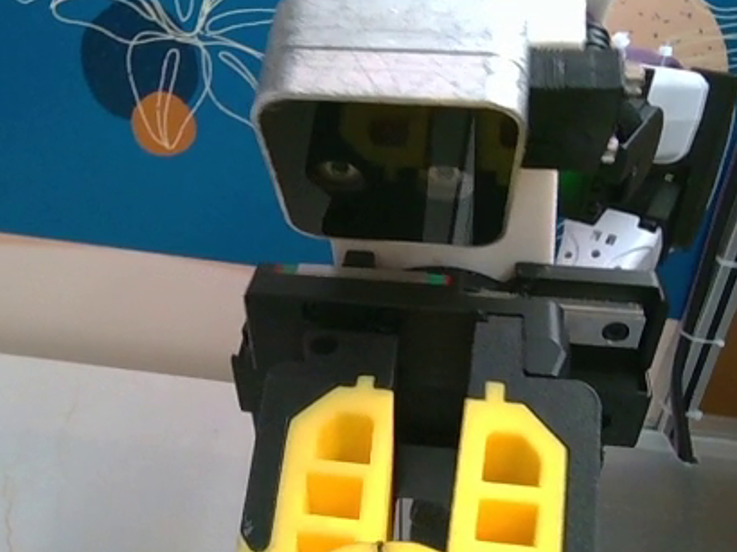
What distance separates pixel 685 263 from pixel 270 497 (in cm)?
68.0

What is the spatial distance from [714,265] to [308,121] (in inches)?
26.58

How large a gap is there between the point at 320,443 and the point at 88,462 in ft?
1.782

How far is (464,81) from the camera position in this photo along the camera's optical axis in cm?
10.5

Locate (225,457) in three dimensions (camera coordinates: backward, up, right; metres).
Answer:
(-0.637, -0.166, -0.130)

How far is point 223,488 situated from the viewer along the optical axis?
59.9 cm

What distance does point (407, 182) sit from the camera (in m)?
0.124

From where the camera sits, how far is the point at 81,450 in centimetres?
62.2

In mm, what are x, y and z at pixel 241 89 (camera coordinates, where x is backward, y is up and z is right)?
(-665, 172, -117)

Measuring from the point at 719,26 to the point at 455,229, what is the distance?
0.610m

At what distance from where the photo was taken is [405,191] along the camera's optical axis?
126 millimetres

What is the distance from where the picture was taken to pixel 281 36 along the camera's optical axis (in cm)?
11.1

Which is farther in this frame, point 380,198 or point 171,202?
point 171,202

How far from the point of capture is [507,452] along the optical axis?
13.4 centimetres

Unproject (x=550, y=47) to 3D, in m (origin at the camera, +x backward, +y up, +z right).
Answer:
(-0.109, 0.035, 0.028)

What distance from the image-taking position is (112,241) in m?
0.730

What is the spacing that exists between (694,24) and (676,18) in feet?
0.055

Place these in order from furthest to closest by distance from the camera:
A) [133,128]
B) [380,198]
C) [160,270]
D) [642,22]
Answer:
[160,270] > [133,128] > [642,22] > [380,198]

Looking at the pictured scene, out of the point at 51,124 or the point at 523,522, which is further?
the point at 51,124

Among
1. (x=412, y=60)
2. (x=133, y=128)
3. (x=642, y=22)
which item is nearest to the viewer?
(x=412, y=60)

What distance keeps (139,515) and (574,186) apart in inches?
18.12

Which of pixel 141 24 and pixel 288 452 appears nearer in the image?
pixel 288 452

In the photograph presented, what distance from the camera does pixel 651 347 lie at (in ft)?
0.525
